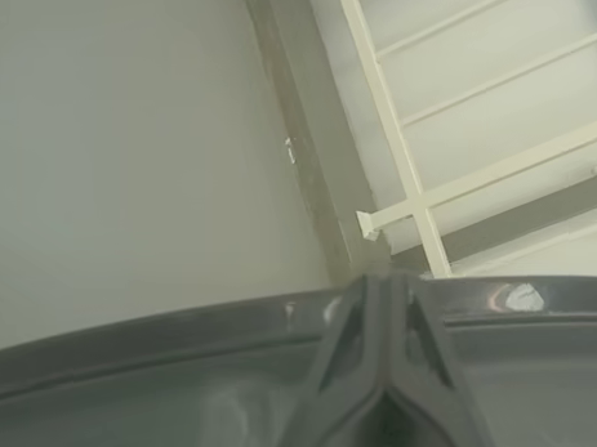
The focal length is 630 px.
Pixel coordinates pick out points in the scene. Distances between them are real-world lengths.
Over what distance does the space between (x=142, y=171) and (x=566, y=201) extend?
86.2cm

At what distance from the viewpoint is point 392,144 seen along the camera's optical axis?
1.503m

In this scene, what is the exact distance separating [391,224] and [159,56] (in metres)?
0.609

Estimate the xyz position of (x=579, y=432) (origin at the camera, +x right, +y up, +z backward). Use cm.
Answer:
(6.4, -4.8, -13.5)

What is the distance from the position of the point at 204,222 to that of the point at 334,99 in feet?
1.846

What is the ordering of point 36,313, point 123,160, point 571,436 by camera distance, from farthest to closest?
point 123,160
point 36,313
point 571,436

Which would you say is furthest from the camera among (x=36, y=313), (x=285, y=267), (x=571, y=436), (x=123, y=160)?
(x=285, y=267)

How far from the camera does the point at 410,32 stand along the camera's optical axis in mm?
1515

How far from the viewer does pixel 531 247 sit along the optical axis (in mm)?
1321

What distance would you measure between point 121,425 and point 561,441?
93 mm

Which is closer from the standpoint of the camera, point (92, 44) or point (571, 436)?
point (571, 436)

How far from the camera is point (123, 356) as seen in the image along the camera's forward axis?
0.125 meters

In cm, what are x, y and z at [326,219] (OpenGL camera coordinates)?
(7.6, 0.6, -152.2)

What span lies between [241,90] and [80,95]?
58.2 centimetres

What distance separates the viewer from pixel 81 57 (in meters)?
1.113

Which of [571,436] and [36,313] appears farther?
[36,313]

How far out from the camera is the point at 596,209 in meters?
1.272

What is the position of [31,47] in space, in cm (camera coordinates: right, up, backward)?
(-39.2, 26.4, -101.3)

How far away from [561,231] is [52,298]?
0.988 metres

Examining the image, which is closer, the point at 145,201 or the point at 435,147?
the point at 145,201

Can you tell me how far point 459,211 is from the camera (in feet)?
4.613

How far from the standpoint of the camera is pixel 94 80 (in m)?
1.116

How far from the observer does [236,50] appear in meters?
1.659
